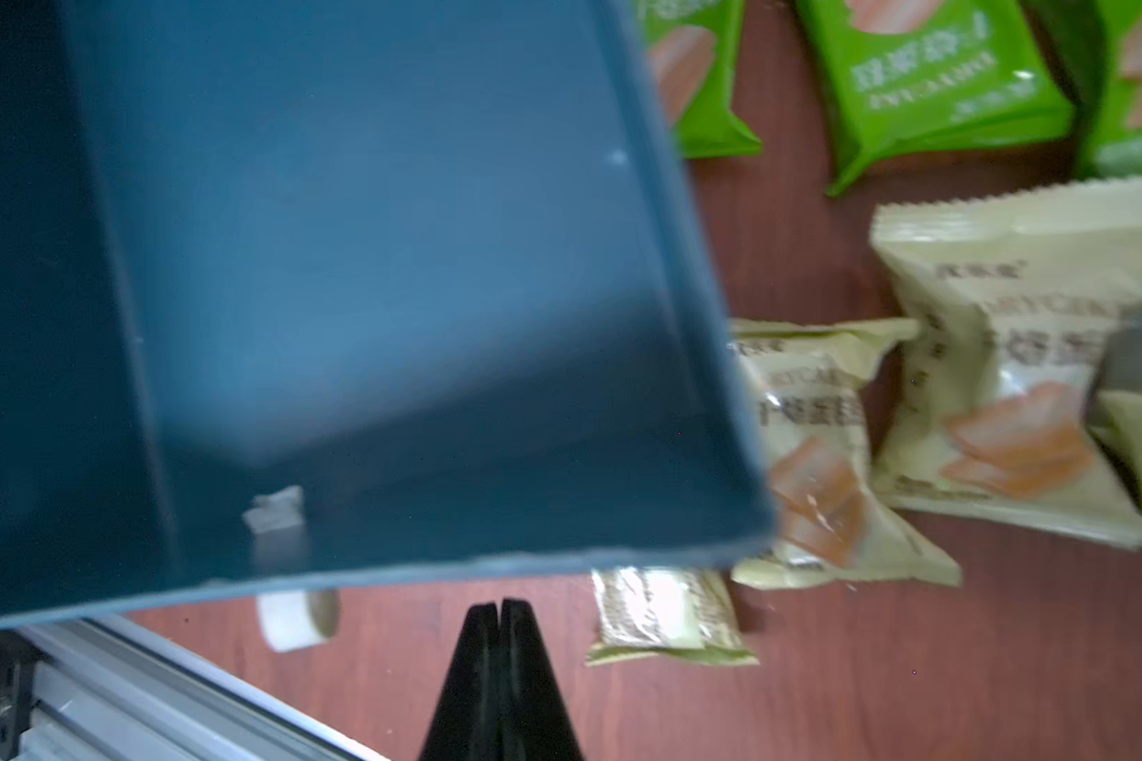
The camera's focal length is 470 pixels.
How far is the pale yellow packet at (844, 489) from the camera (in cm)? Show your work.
Physical size ~ 6.4 cm
Edges: (843, 324), (846, 580)
Apparent size = sqrt((846 - 843)**2 + (580 - 324)**2) = 256 px
Distance from the camera = focal length * physical size / apparent size = 470 * 6.4 / 256 = 11.8 cm
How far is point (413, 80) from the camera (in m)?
0.12
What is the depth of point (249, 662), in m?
0.24
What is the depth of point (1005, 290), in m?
0.10
